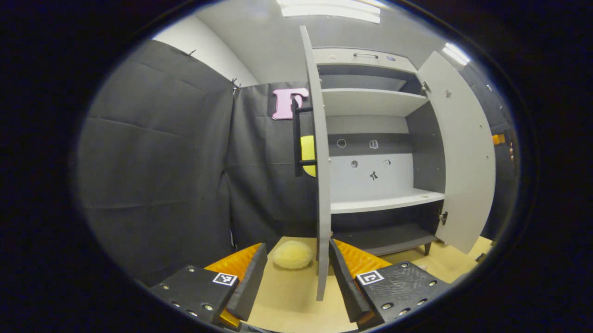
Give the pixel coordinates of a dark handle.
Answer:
[297, 138]

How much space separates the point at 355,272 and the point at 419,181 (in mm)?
769

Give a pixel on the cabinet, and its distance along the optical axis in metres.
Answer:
(371, 153), 0.684 metres

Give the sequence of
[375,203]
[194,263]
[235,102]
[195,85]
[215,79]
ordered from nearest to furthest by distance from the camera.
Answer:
[375,203] → [194,263] → [195,85] → [215,79] → [235,102]

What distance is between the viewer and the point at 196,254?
57.8cm

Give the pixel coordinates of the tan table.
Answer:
(287, 300)

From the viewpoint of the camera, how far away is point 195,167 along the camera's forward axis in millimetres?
725

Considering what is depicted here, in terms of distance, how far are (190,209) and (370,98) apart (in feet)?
3.567

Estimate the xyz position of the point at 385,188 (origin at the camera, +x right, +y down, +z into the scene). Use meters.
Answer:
(0.467, 0.117, 0.669)

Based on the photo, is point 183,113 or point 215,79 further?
point 215,79

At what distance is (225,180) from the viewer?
95.5 cm

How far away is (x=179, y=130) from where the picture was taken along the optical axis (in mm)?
609

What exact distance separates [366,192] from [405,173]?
0.259 meters

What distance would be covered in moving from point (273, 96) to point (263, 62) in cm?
186.8

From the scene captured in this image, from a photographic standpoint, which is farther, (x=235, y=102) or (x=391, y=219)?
(x=235, y=102)

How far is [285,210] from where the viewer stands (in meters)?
0.941

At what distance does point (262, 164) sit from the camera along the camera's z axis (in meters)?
0.964

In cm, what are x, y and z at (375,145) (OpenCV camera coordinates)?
(40.8, -13.4, 67.9)

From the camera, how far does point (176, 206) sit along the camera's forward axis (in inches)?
22.31

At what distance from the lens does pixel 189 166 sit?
68.3 cm
